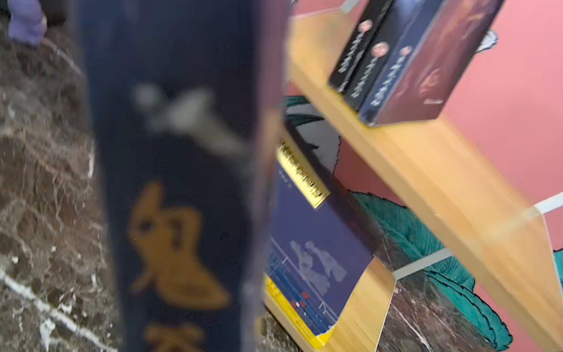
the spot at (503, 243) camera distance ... 31.8 centimetres.
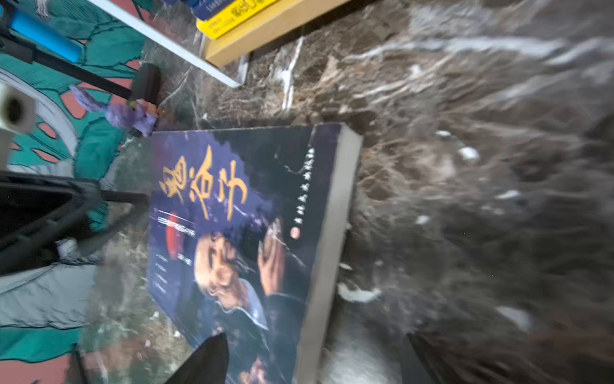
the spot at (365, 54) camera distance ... 13.8 centimetres.
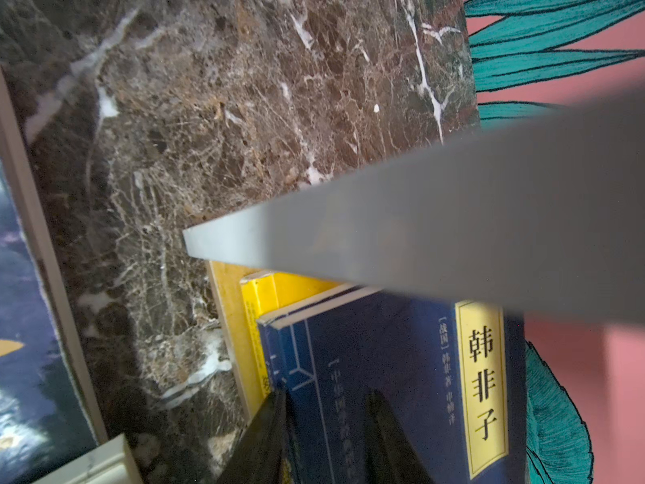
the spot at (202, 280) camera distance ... 14.0 centimetres.
